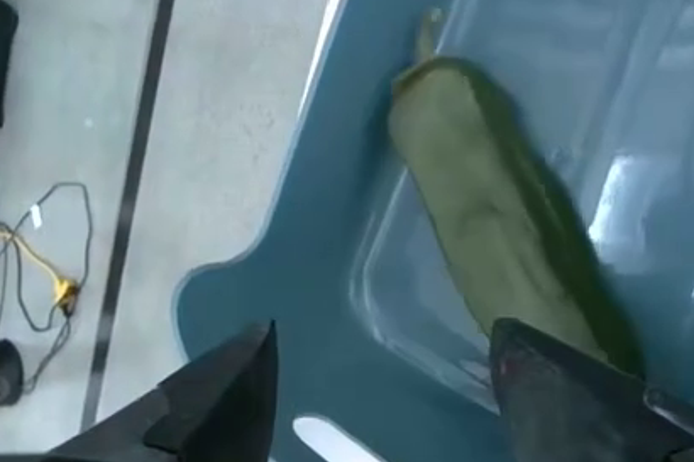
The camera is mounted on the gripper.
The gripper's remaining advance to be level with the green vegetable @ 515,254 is 5 cm.
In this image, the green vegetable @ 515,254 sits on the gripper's right.
